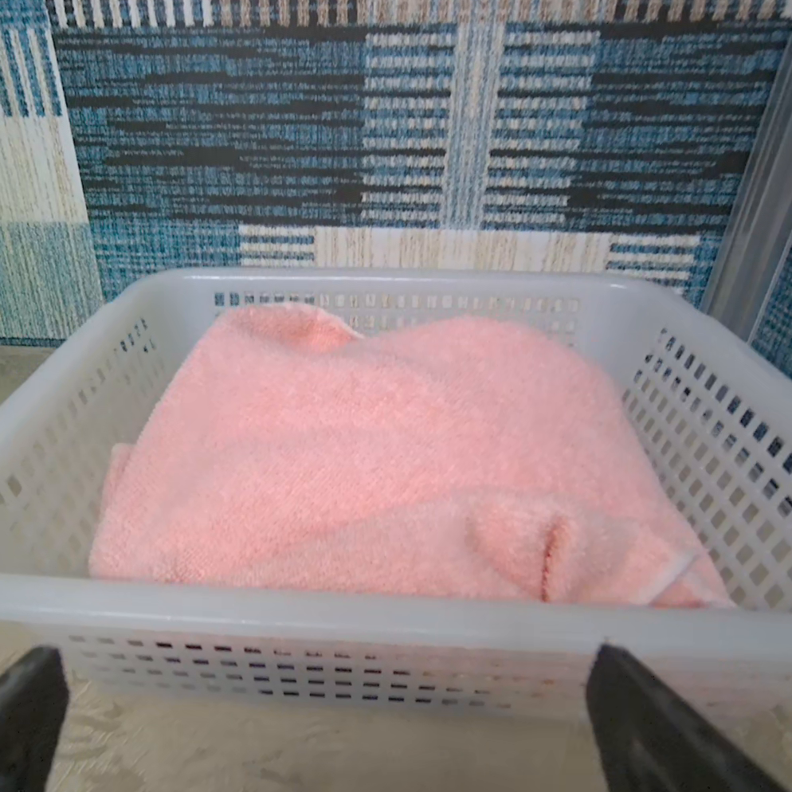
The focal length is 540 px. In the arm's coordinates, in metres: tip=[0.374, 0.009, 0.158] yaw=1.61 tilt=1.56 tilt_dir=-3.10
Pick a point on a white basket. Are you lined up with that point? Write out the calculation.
White basket: at (398, 620)
Spot straight below the gripper: below the image
Gap right in the image ≈ 0.021 m
Gap up in the image ≈ 0.042 m
Image right, in the arm's axes = (cos(yaw), sin(yaw)) = (cos(1.61), sin(1.61)) = (-0.039, 0.999)
Image up, in the arm's axes = (-sin(yaw), cos(yaw)) = (-0.999, -0.039)
Move = gap right · image right + gap up · image up = 0.021 · (-0.039, 0.999) + 0.042 · (-0.999, -0.039) = (-0.043, 0.019) m
Target = tip + move = (0.374, 0.009) + (-0.043, 0.019) = (0.331, 0.028) m
Length of the move = √((-0.043)² + 0.019²) = 0.047 m
Lined up (within 0.02 m)? 0.047 ≥ 0.02, so no
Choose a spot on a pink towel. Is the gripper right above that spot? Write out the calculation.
Pink towel: at (366, 463)
Spot straight below the gripper: below the image
Gap right in the image ≈ 0.017 m
Gap up in the image ≈ 0.108 m
Image right, in the arm's axes = (cos(yaw), sin(yaw)) = (cos(1.61), sin(1.61)) = (-0.039, 0.999)
Image up, in the arm's axes = (-sin(yaw), cos(yaw)) = (-0.999, -0.039)
Move = gap right · image right + gap up · image up = 0.017 · (-0.039, 0.999) + 0.108 · (-0.999, -0.039) = (-0.109, 0.013) m
Target = tip + move = (0.374, 0.009) + (-0.109, 0.013) = (0.265, 0.022) m
Length of the move = √((-0.109)² + 0.013²) = 0.110 m
Lined up (within 0.02 m)? 0.110 ≥ 0.02, so no
